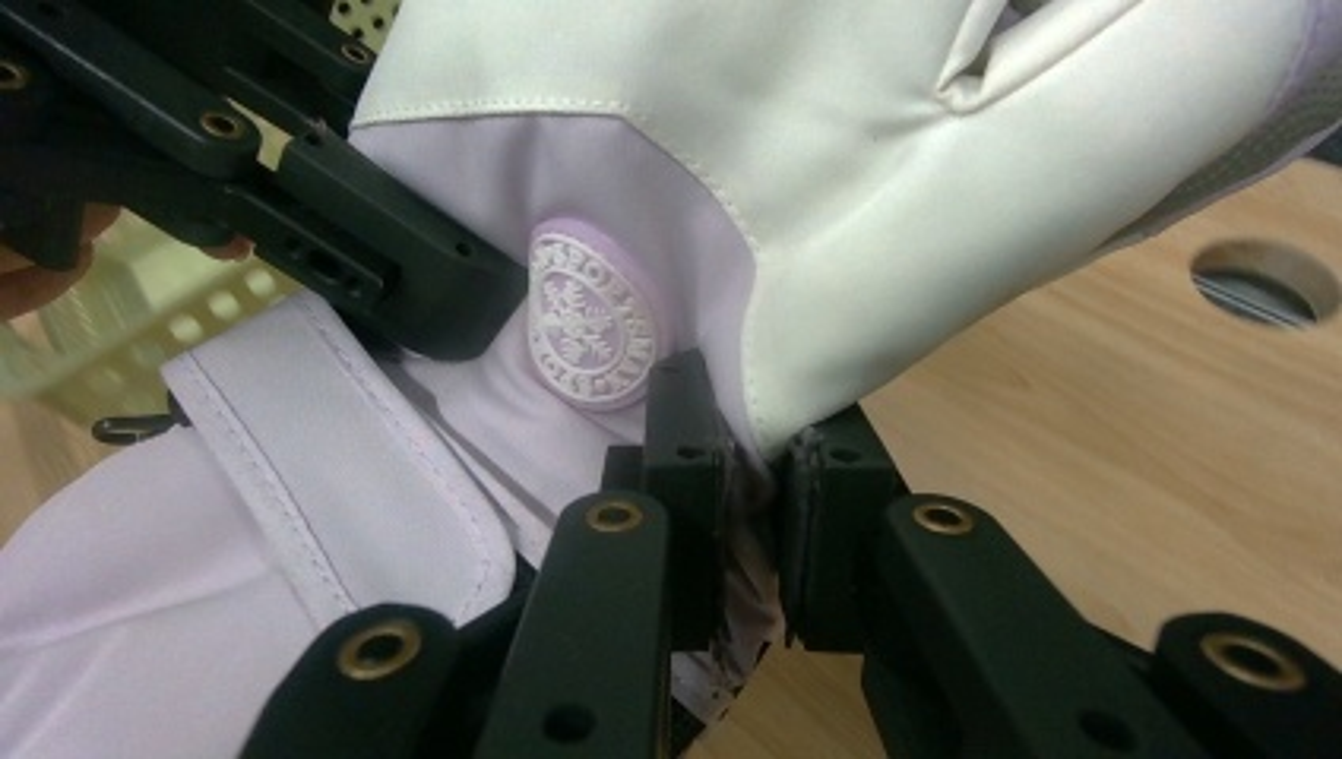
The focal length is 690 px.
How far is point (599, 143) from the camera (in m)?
0.09
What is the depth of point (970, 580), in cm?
6.2
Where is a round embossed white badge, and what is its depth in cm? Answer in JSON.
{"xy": [590, 311], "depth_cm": 10.6}
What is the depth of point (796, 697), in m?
0.21
